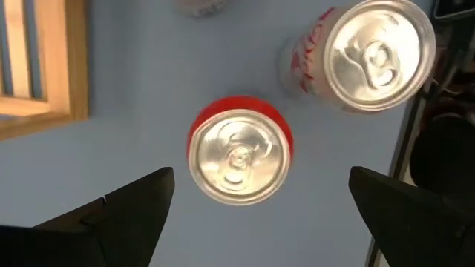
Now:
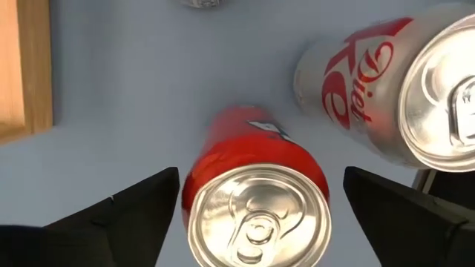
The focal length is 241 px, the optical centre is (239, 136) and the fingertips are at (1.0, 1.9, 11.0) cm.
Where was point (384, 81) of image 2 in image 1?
[317, 49]
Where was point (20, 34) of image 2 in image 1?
[67, 43]
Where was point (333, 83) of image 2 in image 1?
[294, 60]
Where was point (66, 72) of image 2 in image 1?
[98, 73]
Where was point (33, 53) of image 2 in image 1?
[75, 58]
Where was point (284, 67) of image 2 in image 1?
[271, 61]
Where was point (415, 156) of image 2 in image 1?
[342, 100]
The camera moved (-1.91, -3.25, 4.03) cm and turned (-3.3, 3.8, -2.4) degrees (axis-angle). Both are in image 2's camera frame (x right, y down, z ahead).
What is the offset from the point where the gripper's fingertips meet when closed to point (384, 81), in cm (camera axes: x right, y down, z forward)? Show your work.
Match in image 1: (317, 49)
Lens distortion: small
Without the rotation = (317, 49) rotated by (3.3, -3.8, 2.4) degrees = (305, 38)
Parallax in x = 305 − 384 = -79 px
Pixels from centre = 305 − 239 = 66 px
Depth = (focal length × move right − pixels from centre × move ahead) ÷ parallax = (241 × (-1.91) − 66 × 4.03) ÷ (-79) = (-460.31 − 265.98) ÷ (-79) = -726.29 ÷ (-79) = 9.2 cm
Right of the camera = (x − centre x) × depth ÷ focal length = (384 − 239) × 9.2 ÷ 241 = 5.5 cm
Down from the camera = (y − centre y) × depth ÷ focal length = (81 − 136) × 9.2 ÷ 241 = -2.1 cm
From the fingertips = (right, down, depth) − fingertips = (5.5, -2.1, 9.2) − (1.0, 1.9, 11.0) = (4.5, -4.0, -1.8) cm
Between the fingers? no
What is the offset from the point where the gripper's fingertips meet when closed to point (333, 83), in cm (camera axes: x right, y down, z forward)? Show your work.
Match in image 1: (294, 60)
Lens distortion: small
Without the rotation = (294, 60) rotated by (3.3, -3.8, 2.4) degrees = (282, 48)
Parallax in x = 282 − 333 = -51 px
Pixels from centre = 282 − 239 = 43 px
Depth = (focal length × move right − pixels from centre × move ahead) ÷ parallax = (241 × (-1.91) − 43 × 4.03) ÷ (-51) = (-460.31 − 173.29) ÷ (-51) = -633.6 ÷ (-51) = 12.4 cm
Right of the camera = (x − centre x) × depth ÷ focal length = (333 − 239) × 12.4 ÷ 241 = 4.8 cm
Down from the camera = (y − centre y) × depth ÷ focal length = (83 − 136) × 12.4 ÷ 241 = -2.7 cm
From the fingertips = (right, down, depth) − fingertips = (4.8, -2.7, 12.4) − (1.0, 1.9, 11.0) = (3.8, -4.6, 1.4) cm
Between the fingers? no
